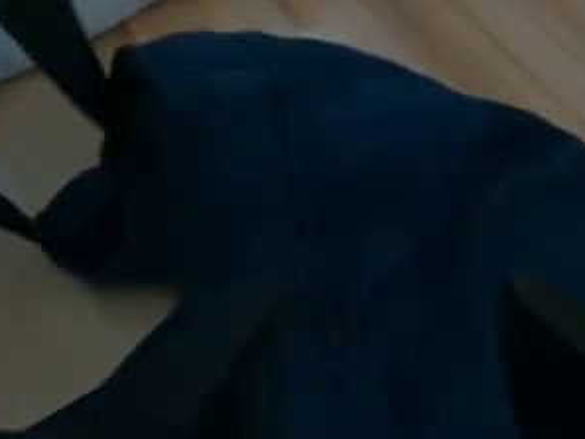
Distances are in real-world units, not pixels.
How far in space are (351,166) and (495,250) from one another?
5.7 cm

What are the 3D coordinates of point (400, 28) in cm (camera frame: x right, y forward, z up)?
(5.4, 31.0, 9.5)

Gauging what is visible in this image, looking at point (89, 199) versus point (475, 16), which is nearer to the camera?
point (89, 199)

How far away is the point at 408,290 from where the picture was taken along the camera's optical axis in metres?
0.205

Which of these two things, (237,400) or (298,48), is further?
(298,48)

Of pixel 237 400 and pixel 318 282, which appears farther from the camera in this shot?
pixel 318 282

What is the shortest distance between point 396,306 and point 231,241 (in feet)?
0.184

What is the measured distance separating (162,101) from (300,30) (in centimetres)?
13.2

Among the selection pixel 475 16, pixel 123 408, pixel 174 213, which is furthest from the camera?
pixel 475 16

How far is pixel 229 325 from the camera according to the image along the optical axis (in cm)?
8.2

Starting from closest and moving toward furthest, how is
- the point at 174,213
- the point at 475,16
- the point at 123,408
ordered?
the point at 123,408 < the point at 174,213 < the point at 475,16

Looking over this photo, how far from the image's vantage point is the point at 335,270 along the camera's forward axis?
204 millimetres

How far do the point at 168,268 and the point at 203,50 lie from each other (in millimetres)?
68

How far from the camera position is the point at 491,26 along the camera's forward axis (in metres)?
0.323

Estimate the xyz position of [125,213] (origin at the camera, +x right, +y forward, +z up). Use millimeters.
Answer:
(-50, 194, 2)

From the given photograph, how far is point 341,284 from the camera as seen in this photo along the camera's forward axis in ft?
0.667

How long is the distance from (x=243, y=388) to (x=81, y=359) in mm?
129

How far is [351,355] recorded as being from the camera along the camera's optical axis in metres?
0.196

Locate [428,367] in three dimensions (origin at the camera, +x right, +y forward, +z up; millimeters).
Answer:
(42, 196, -45)

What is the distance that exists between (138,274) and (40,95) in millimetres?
96

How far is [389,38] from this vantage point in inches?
11.98

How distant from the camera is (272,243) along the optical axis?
0.649 feet

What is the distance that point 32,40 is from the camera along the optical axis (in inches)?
6.73
